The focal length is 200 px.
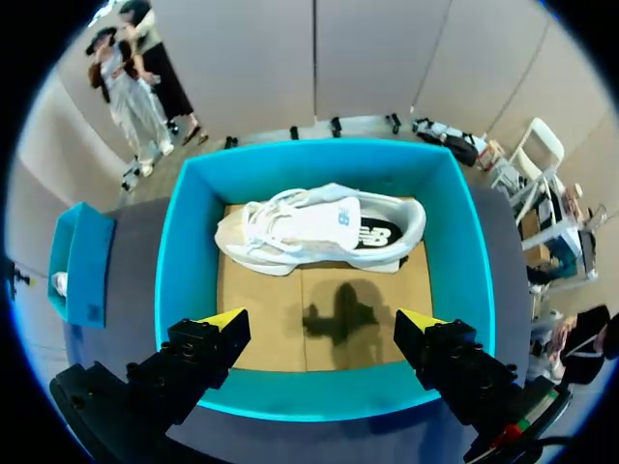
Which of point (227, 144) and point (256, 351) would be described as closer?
point (256, 351)

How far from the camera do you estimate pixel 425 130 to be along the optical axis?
4.718 feet

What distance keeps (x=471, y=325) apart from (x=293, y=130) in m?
1.477

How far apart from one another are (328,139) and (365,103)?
4.421 feet

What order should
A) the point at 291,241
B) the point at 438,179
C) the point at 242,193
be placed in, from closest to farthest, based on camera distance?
1. the point at 291,241
2. the point at 438,179
3. the point at 242,193

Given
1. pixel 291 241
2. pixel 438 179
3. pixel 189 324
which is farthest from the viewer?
pixel 438 179

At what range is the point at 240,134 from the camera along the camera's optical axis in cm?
132.9

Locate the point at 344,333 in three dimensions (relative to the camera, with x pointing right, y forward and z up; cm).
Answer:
(3.3, 27.7, -14.2)

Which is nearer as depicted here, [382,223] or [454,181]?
[454,181]

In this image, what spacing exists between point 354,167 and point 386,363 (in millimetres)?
296

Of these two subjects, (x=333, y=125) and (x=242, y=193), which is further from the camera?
(x=333, y=125)

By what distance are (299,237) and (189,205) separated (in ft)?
0.533

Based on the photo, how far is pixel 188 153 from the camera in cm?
141.7

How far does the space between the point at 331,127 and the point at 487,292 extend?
1.562 metres

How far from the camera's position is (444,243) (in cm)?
26.2

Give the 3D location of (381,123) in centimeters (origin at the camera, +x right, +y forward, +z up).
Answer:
(49.6, 147.4, 96.8)

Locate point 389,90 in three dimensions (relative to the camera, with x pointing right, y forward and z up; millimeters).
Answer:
(470, 1105, 1042)

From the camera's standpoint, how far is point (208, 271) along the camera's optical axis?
0.278 meters

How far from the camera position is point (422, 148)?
8.90 inches

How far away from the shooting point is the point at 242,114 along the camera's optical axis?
1131 millimetres

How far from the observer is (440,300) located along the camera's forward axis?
266 mm

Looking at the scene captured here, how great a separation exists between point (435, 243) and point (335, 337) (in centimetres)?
21.2

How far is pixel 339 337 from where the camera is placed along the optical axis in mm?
275
